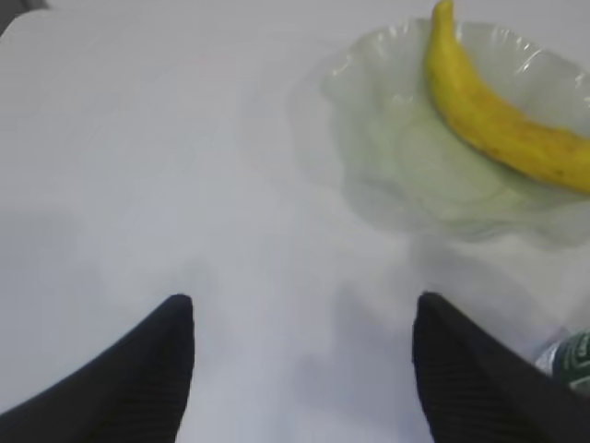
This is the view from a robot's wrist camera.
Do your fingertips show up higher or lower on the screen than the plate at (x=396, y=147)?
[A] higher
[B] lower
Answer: B
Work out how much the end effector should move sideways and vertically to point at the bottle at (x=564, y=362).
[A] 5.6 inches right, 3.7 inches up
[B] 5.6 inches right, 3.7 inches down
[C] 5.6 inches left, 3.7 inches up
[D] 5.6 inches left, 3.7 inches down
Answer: B
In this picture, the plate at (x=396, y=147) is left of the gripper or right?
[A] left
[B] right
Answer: B
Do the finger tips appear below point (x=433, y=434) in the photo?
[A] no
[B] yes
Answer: A
